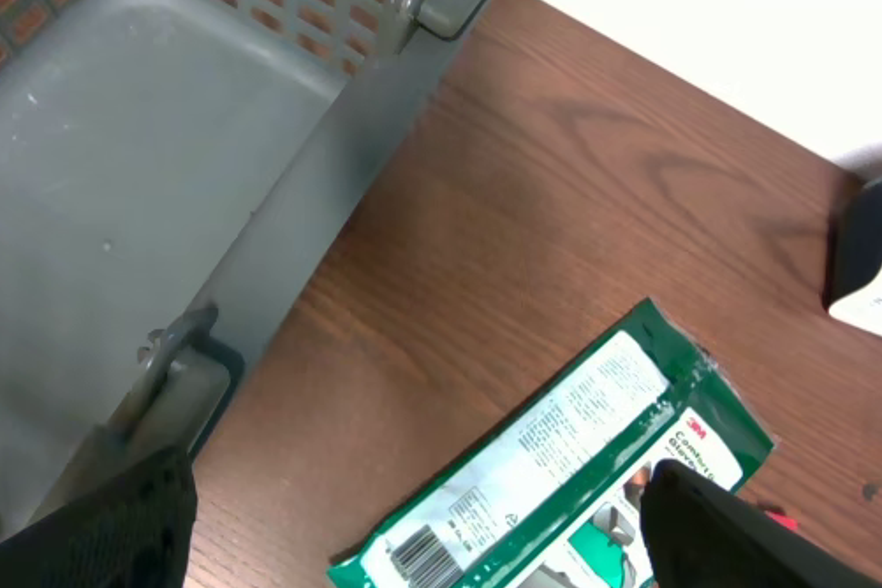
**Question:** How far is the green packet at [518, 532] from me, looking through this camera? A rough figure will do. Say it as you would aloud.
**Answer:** Three hundred fifty-six millimetres

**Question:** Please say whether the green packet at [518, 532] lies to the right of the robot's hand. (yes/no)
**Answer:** Yes

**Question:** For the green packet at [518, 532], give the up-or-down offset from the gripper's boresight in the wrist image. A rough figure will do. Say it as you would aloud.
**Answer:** Down by two hundred twenty-two millimetres

